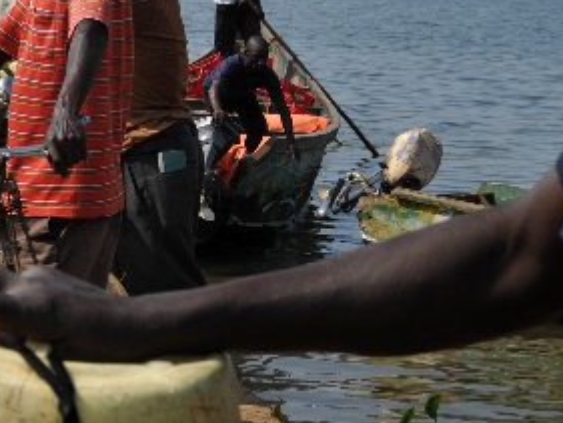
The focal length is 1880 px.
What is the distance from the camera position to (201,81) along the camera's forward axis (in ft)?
61.3

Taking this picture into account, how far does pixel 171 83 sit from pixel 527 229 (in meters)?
4.76

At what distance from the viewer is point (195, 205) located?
22.2 ft

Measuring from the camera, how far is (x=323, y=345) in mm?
2096

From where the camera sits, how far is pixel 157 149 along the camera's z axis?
6.63 m

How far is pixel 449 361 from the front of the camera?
13795 millimetres

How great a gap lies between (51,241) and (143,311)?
3768mm

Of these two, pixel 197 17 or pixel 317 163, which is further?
pixel 197 17

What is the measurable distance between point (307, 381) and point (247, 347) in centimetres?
1066

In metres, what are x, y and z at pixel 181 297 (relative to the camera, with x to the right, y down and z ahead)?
(-0.11, 0.10, 2.14)

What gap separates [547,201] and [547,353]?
12.9 meters

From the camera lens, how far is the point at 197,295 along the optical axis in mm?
2121

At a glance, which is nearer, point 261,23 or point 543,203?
point 543,203

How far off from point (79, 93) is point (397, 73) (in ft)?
164

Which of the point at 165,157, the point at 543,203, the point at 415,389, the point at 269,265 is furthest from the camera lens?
the point at 269,265

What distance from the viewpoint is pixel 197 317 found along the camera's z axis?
83.3 inches

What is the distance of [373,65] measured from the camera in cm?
5836

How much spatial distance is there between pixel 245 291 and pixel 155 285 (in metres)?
4.51

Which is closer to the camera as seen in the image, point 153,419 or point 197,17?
point 153,419

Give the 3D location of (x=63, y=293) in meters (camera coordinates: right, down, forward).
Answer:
(-0.24, 0.09, 2.11)

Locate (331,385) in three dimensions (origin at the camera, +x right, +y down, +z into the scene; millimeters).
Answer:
(332, 1166, 12721)

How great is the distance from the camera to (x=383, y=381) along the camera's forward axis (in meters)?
12.9

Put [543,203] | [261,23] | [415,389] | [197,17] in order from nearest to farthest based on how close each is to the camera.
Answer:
[543,203] < [415,389] < [261,23] < [197,17]
